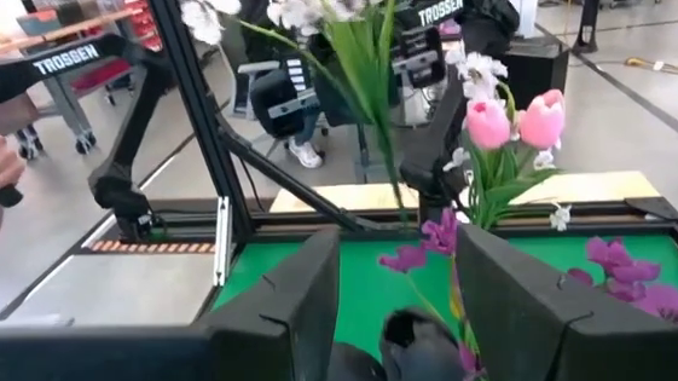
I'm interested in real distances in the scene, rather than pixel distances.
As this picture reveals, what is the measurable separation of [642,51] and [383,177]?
314.9 cm

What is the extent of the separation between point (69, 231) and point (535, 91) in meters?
3.052

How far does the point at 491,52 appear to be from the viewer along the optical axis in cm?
59.1

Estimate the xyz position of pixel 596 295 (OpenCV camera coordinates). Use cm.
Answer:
(4.3, 1.7, 6.4)

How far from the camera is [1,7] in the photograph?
11.065ft

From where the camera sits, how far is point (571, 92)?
3.043m

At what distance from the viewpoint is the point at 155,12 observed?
1.800ft

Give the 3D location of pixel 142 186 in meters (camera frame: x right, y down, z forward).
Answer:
(-1.451, -0.030, 2.942)

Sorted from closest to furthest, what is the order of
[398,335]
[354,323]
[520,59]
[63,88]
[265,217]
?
[398,335] → [354,323] → [265,217] → [520,59] → [63,88]

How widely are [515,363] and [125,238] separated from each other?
89.9 centimetres

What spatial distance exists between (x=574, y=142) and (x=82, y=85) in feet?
13.613

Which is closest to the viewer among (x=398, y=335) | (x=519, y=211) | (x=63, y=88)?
(x=398, y=335)

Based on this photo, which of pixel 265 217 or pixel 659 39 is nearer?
pixel 265 217

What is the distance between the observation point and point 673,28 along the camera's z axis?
3861 millimetres

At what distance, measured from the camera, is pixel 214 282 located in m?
0.685

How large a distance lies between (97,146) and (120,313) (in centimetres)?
234.5

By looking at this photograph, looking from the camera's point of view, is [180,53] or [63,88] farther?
[63,88]

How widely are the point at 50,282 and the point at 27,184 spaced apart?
1.601m

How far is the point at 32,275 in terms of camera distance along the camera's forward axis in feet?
7.222

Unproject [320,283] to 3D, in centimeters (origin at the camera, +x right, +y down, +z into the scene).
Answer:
(-0.4, 1.9, 8.1)

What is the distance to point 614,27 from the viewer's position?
4.238 m

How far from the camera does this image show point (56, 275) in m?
2.171
